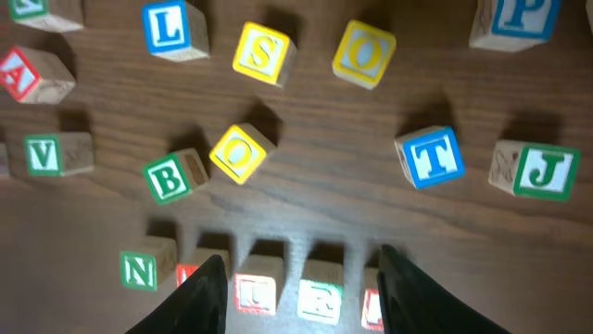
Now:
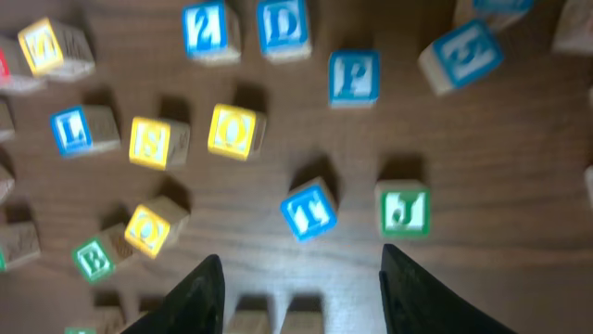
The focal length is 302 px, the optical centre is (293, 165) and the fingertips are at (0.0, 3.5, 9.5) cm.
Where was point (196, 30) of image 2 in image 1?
out of view
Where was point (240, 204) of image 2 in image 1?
[338, 143]
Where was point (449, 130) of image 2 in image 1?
out of view
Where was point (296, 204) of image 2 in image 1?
[421, 148]
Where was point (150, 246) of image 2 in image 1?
[237, 173]
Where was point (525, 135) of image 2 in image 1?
out of view
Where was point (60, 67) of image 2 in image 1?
out of view
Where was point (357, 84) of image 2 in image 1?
[527, 18]
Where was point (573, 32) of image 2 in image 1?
out of view
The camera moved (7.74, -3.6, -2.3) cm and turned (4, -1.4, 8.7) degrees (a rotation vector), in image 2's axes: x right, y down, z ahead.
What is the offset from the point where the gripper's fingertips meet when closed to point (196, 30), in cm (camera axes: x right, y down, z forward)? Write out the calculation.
In image 1: out of view, so can't triangulate
Depth ≈ 19.7 cm
Right of the camera = (x − centre x) × depth ÷ focal length = (196 − 293) × 19.7 ÷ 302 = -6.3 cm
Down from the camera = (y − centre y) × depth ÷ focal length = (30 − 165) × 19.7 ÷ 302 = -8.8 cm
From the fingertips = (right, down, depth) − fingertips = (-6.3, -8.8, 19.7) − (0.0, 3.5, 9.5) = (-6.3, -12.3, 10.2) cm
Is that point where the fingertips would close? no
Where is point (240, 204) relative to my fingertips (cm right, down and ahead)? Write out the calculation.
In image 1: (338, 143)
Lens distortion: small
Corrected for the turn = (338, 143) rotated by (-4, 1.4, -8.7) degrees = (343, 157)
Disparity in x = 343 − 240 = 103 px
Pixels from centre = 343 − 293 = 50 px
Depth = (focal length × move right − pixels from centre × move ahead) ÷ disparity = (302 × 7.74 − 50 × (-2.3)) ÷ 103 = (2337.48 − (-115)) ÷ 103 = 2452.48 ÷ 103 = 23.8 cm
Right of the camera = (x − centre x) × depth ÷ focal length = (240 − 293) × 23.8 ÷ 302 = -4.2 cm
Down from the camera = (y − centre y) × depth ÷ focal length = (204 − 165) × 23.8 ÷ 302 = 3.1 cm
From the fingertips = (right, down, depth) − fingertips = (-4.2, 3.1, 23.8) − (0.0, 3.5, 9.5) = (-4.2, -0.4, 14.3) cm
Is that point where the fingertips would close? no
